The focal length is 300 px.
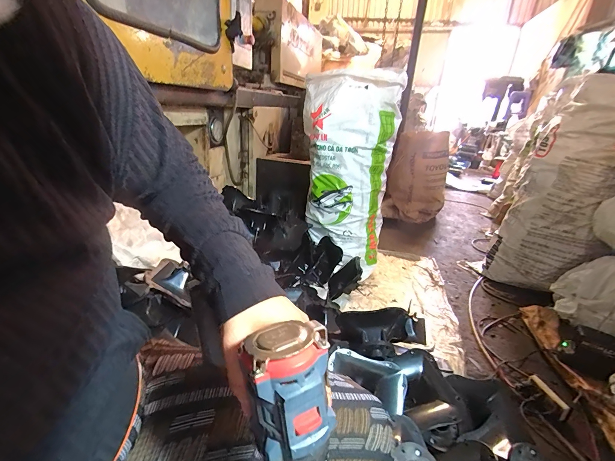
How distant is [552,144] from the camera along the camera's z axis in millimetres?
1233

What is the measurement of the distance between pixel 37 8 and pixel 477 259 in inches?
71.95

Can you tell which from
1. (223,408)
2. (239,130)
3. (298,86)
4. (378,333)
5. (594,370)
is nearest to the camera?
(223,408)

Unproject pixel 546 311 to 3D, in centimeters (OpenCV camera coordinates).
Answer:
(93.0, 31.6, 115.3)

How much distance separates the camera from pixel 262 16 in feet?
6.62

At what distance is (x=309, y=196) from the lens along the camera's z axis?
1.36 metres

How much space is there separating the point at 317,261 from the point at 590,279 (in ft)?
3.25

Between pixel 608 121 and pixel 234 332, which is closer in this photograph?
pixel 234 332

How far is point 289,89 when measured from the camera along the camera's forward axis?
2.23m

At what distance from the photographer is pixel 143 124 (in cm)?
23.6

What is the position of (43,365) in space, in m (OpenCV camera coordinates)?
(-0.147, 0.075, 0.165)

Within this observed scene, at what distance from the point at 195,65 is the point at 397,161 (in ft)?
4.54

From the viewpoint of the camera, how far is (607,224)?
1.09m

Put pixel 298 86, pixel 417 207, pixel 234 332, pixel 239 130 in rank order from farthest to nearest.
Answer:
pixel 298 86 > pixel 417 207 > pixel 239 130 > pixel 234 332

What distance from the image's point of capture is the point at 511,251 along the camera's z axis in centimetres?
137.7

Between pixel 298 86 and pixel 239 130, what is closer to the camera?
pixel 239 130

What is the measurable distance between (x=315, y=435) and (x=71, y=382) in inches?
6.36

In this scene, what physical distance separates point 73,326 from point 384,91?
46.35 inches

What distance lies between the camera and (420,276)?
4.703 feet

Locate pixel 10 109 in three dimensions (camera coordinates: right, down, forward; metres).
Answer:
(-0.147, -0.060, 0.147)

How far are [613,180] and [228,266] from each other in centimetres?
147.9

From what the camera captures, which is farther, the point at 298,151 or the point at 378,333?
the point at 298,151

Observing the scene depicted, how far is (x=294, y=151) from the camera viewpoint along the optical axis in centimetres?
204.5
